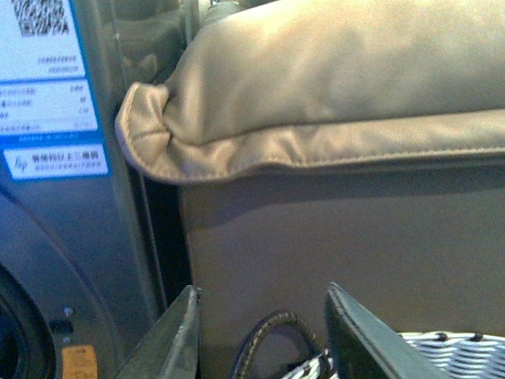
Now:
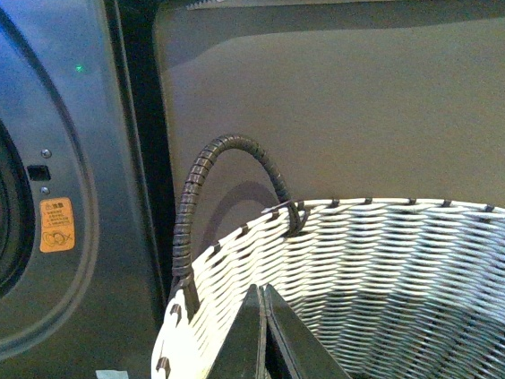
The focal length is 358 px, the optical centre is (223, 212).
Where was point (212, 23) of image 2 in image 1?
[241, 193]
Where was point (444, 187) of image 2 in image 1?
[473, 321]
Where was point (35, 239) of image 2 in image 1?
[56, 377]
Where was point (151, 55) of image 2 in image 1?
[177, 221]
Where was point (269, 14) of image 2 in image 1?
[301, 184]
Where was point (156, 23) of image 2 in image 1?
[182, 193]
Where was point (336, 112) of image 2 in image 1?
[366, 264]
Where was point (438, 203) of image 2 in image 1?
[466, 334]
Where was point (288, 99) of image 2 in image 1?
[318, 254]
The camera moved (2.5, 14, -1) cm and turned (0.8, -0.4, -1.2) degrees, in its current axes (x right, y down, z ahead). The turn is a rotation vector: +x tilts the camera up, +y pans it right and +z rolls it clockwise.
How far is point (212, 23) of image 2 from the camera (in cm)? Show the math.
In image 1: (241, 193)
Lens distortion: small
Corrected for the turn = (241, 193) rotated by (-0.8, 0.4, 1.2) degrees = (244, 198)
Shift in y = 198 - 23 = 175 px
Pixels from centre = 198 - 212 = -14 px
Depth = (focal length * move down - pixels from centre * move ahead) / shift = (358 * 14 - (-14) * (-1)) / 175 = (5012 - 14) / 175 = 4998 / 175 = 28.6 cm
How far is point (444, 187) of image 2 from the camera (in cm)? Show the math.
In image 1: (473, 321)
Lens distortion: small
Corrected for the turn = (473, 321) rotated by (-0.8, 0.4, 1.2) degrees = (475, 332)
Shift in y = 332 - 187 = 145 px
Pixels from centre = 332 - 212 = 120 px
Depth = (focal length * move down - pixels from centre * move ahead) / shift = (358 * 14 - 120 * (-1)) / 145 = (5012 - (-120)) / 145 = 5132 / 145 = 35.4 cm
